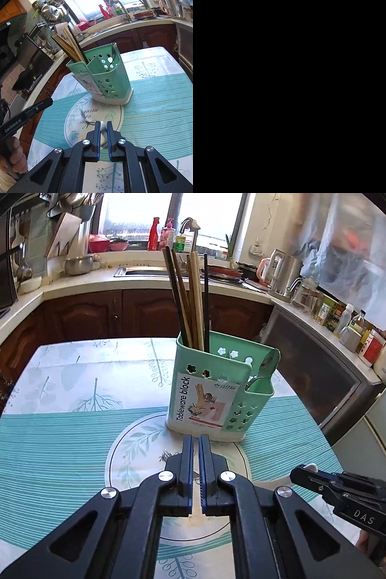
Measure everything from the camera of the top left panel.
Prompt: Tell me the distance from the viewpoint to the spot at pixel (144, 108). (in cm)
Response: About 18.8 centimetres from the camera.

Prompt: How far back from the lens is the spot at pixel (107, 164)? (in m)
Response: Roughly 0.147 metres from the viewpoint.

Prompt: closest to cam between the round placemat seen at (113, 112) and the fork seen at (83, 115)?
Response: The round placemat is closer.

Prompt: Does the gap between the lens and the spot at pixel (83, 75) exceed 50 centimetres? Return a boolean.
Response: false

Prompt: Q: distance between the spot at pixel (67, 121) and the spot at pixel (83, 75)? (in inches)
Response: The distance is about 6.7 inches.

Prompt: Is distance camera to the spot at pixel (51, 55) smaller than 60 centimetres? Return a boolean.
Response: false

